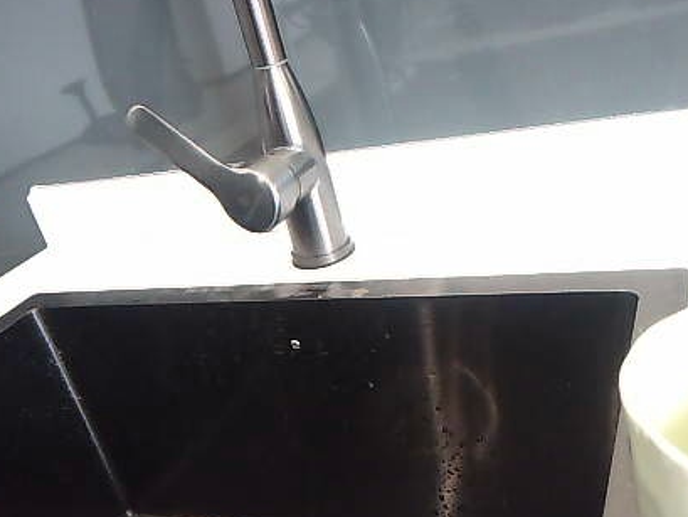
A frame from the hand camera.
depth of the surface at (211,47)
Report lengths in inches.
24.0 inches
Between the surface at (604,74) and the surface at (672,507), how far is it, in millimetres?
389 millimetres
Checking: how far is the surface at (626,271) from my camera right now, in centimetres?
42.7 centimetres
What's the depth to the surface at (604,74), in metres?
0.508 metres
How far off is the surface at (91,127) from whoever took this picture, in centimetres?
68.8 centimetres
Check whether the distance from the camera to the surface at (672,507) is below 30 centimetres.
yep
